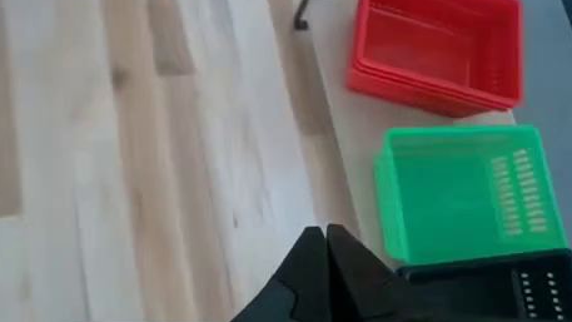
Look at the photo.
<question>Distance of the shelf located at 342,134 from the lens? No need to be exact.</question>
<answer>0.39 meters.</answer>
<question>Calculate the distance from the shelf located at 342,134 to the spot at 123,114. No need to be exact.</question>
<answer>0.21 meters.</answer>
<question>distance from the spot at 29,248 to the spot at 43,150? No need to be exact.</question>
<answer>0.09 meters.</answer>
<question>Tell me how far into the scene the spot at 43,150 sits, measured from the camera. No need to be exact.</question>
<answer>0.36 meters.</answer>
<question>Say which is more distant from the camera: the spot at 411,25 or the spot at 13,212.</question>
<answer>The spot at 411,25.</answer>
<question>Estimate depth: the spot at 29,248. No need to be exact.</question>
<answer>0.34 meters.</answer>
<question>Quick one: depth of the spot at 508,272? No need to be exact.</question>
<answer>0.36 meters.</answer>
